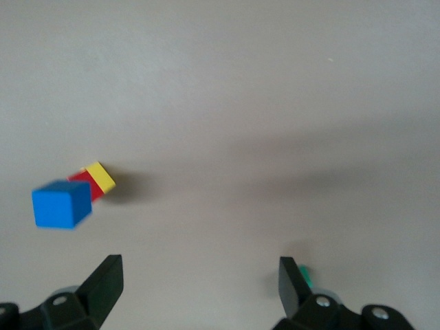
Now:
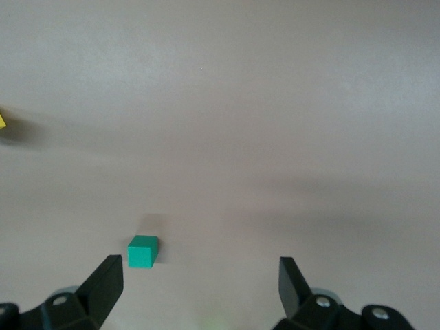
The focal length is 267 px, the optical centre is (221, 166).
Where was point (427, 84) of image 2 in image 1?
out of view
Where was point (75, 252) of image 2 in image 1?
[215, 301]
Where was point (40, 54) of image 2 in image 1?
[137, 93]
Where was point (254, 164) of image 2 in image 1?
[411, 157]
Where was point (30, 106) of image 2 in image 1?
[137, 155]
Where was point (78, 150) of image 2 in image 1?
[199, 191]
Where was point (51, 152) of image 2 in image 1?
[169, 201]
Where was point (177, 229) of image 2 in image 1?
[328, 251]
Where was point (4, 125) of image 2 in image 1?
[114, 183]
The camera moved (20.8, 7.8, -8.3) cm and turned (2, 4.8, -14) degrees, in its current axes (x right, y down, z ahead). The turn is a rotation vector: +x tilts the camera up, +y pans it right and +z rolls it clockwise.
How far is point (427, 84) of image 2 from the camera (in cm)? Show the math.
Same point in image 1: out of view, so can't triangulate
Depth by eye ≈ 51.5 cm
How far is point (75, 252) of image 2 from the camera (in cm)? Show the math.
Same point in image 1: (215, 301)
Lens distortion: small
Corrected for the turn = (215, 301) rotated by (-2, -4.8, 14) degrees = (158, 306)
Disparity in x = 158 - 75 = 83 px
Pixels from centre = 158 - 221 = -63 px
Depth = (focal length × move right - pixels from centre × move ahead) / disparity = (267 × 20.8 - (-63) × (-8.3)) / 83 = (5553.6 - 522.9) / 83 = 5030.7 / 83 = 60.6 cm
